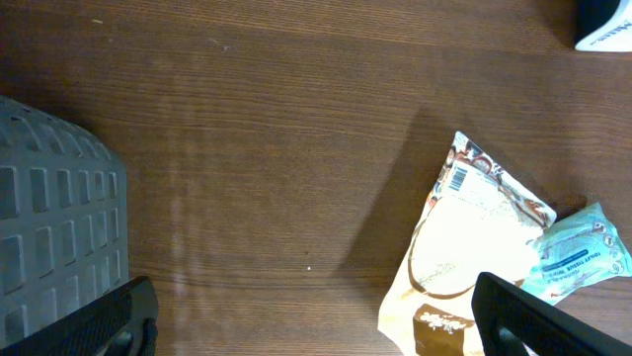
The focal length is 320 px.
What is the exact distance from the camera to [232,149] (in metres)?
0.328

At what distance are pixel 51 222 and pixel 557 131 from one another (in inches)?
18.52

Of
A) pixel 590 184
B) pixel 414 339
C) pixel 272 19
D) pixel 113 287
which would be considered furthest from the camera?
pixel 590 184

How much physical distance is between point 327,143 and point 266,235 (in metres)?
0.115

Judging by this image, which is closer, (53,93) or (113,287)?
(113,287)

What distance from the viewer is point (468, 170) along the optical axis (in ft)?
1.061

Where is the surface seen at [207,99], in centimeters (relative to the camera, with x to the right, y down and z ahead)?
(-11.1, -8.1, 32.6)

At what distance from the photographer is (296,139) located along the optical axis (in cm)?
33.3

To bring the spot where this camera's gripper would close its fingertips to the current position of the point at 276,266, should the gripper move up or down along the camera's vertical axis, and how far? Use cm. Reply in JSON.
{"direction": "down", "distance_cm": 5.7}

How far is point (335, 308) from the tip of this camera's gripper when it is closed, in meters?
0.266

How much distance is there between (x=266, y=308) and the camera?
1.095 feet

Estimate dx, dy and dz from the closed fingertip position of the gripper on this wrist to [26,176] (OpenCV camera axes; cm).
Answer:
(-16.3, -3.5, 8.3)

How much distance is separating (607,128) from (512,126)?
11.5 cm

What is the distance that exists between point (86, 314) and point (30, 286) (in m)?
0.158

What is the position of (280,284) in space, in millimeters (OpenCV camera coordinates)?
(-38, 110, 335)

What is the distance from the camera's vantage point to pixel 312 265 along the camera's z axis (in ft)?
1.105

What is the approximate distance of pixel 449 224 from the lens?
32.0 centimetres

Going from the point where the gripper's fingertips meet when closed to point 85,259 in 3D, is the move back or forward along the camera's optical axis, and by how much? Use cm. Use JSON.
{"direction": "forward", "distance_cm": 14.2}

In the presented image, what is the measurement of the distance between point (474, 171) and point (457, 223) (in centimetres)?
5.6

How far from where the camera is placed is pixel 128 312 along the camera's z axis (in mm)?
81

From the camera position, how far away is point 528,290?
0.323m

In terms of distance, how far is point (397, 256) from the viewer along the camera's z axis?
344 mm

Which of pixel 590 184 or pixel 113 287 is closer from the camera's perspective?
pixel 113 287

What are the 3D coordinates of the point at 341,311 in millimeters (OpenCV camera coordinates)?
(25, 140, 340)

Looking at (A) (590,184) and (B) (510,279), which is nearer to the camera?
(B) (510,279)

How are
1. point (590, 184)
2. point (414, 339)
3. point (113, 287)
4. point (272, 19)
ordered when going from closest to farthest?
point (113, 287), point (414, 339), point (272, 19), point (590, 184)

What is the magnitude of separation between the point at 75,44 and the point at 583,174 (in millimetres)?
558
